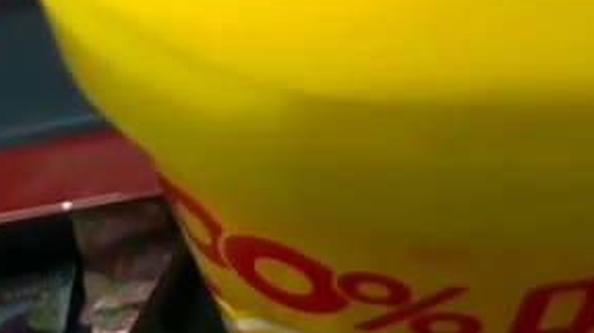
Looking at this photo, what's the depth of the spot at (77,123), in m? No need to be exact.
About 0.37 metres from the camera.
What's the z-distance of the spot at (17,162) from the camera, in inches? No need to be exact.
The spot at (17,162) sits about 15 inches away.
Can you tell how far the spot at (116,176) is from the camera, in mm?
It's 374 millimetres away.
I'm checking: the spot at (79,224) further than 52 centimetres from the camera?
Yes.
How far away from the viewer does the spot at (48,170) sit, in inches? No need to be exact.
Maybe 15 inches.
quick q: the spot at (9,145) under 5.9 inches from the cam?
No.
